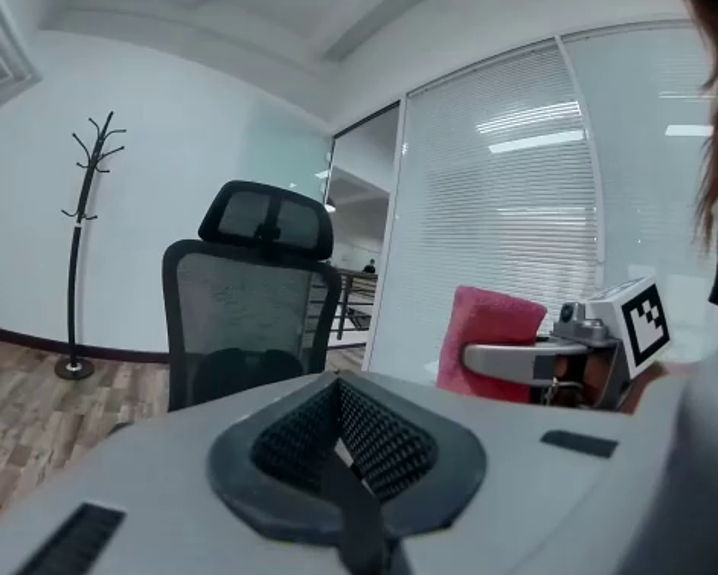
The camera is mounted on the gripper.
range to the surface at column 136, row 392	103.4 cm
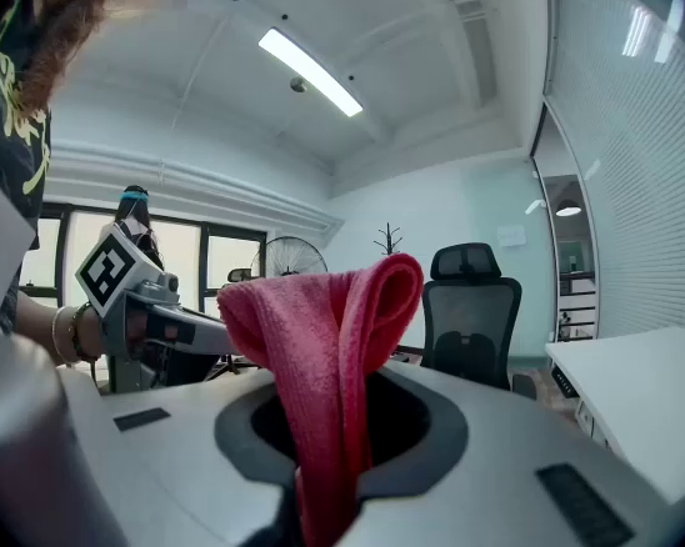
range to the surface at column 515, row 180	148.5 cm
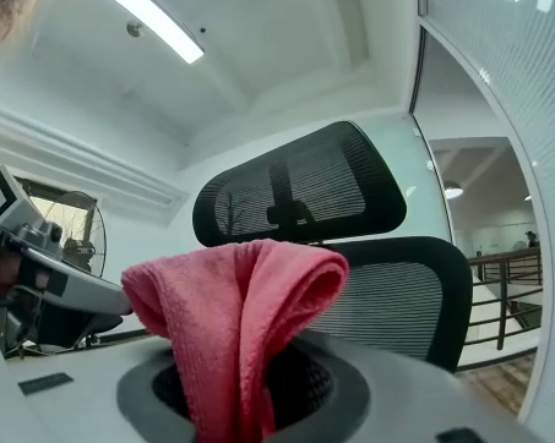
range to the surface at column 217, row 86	198.4 cm
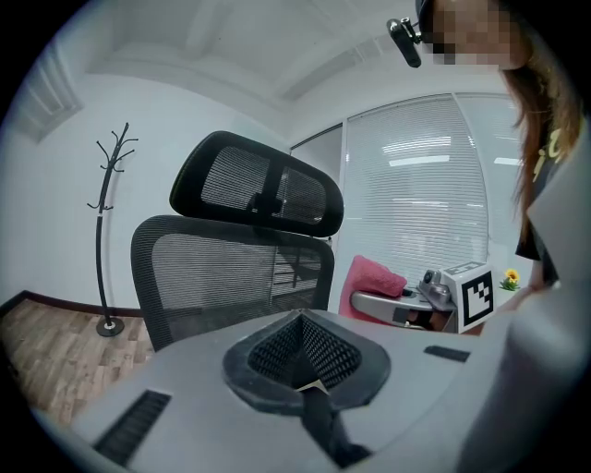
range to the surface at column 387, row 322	13.7 cm
